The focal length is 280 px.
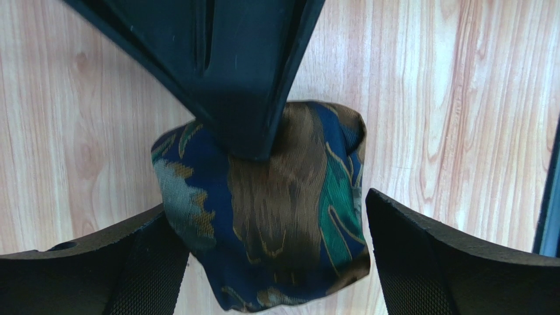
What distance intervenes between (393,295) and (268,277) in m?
0.054

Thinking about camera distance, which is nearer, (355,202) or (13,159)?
(355,202)

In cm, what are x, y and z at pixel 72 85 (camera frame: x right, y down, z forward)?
(-10.5, -3.7, 14.0)

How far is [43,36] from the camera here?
0.135 m

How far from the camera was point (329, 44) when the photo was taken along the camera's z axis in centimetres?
14.7

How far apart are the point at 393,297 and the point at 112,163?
14.8 cm

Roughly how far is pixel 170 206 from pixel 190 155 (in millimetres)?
18

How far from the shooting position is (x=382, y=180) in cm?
16.2

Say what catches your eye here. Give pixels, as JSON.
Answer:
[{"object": "tie", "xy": [276, 217]}]

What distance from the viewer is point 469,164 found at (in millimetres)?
165

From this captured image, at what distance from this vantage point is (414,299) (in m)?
0.095

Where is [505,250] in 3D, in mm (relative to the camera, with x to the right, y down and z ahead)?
(60, 24, 75)

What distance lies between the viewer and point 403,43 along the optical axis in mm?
150

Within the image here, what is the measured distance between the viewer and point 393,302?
11.2 centimetres

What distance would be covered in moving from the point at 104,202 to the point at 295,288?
0.117m

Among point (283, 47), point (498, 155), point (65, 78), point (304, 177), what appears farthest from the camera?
point (498, 155)

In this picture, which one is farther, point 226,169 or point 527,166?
point 527,166

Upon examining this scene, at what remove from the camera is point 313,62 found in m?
0.148
